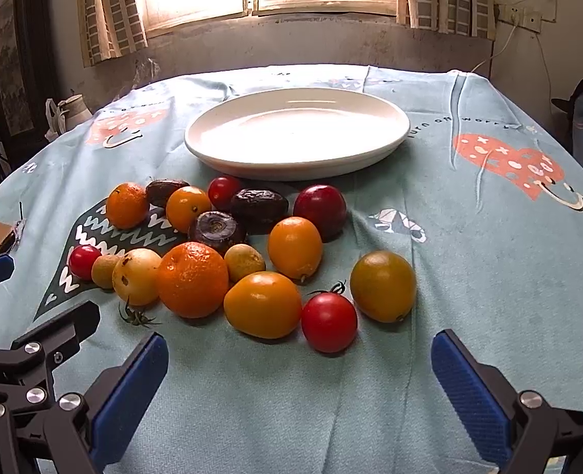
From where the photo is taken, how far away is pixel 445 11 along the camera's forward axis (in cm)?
69.8

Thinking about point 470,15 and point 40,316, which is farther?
point 470,15

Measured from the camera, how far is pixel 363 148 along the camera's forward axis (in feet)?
1.07

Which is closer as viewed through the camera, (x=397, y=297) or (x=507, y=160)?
(x=397, y=297)

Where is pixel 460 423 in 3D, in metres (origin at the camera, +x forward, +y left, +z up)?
(0.116, -0.080, -0.089)

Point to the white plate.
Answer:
[224, 155]

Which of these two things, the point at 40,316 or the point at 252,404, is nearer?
the point at 252,404

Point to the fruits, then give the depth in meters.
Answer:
[263,304], 0.159 meters

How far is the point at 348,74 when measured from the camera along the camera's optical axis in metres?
0.57

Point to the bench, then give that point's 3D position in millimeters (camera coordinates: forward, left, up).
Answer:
[537, 279], at (168, -170, -28)

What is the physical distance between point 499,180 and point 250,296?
0.26 meters

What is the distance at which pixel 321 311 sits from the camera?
15.6 cm

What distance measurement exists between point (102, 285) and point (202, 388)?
4.56 inches

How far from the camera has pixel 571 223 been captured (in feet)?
0.67

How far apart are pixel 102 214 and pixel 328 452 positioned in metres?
0.30

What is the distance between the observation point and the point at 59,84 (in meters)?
1.22

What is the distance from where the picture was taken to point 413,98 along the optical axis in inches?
16.95

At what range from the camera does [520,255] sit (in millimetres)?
185

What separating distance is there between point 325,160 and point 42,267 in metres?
0.28

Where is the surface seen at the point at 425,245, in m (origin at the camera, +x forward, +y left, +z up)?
(0.207, -0.094, -0.005)
